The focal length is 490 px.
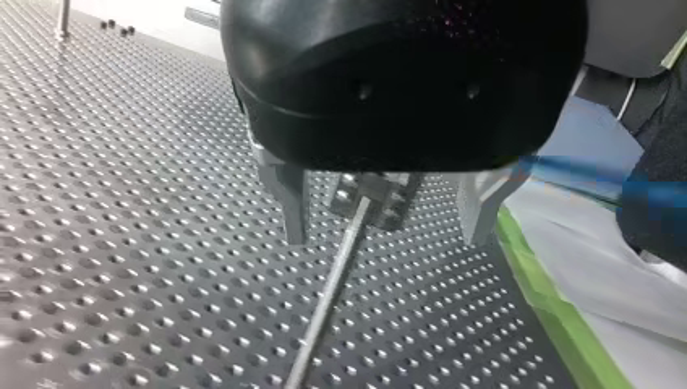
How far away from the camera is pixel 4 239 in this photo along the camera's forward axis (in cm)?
26.6

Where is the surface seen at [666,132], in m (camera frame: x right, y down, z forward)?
(0.494, -0.121, 0.768)

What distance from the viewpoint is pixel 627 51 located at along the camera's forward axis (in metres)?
1.177

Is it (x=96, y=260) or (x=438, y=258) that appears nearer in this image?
(x=96, y=260)

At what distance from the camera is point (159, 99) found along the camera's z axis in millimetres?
536

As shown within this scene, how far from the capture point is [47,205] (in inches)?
12.00

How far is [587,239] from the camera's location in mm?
663

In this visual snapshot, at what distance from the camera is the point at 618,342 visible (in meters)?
0.410

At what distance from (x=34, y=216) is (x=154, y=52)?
46.2 centimetres

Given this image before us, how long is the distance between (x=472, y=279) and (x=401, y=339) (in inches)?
5.14

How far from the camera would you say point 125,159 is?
390mm

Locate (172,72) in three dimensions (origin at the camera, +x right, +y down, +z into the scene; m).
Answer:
(-0.228, -0.178, 0.639)

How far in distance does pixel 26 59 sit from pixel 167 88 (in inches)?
5.49

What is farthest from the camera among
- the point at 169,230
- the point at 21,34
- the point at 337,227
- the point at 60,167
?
the point at 21,34

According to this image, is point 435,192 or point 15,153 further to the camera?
point 435,192

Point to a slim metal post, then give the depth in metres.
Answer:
(331,284), 0.206 metres

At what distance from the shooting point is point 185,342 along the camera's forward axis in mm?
249

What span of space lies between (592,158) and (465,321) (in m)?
0.796
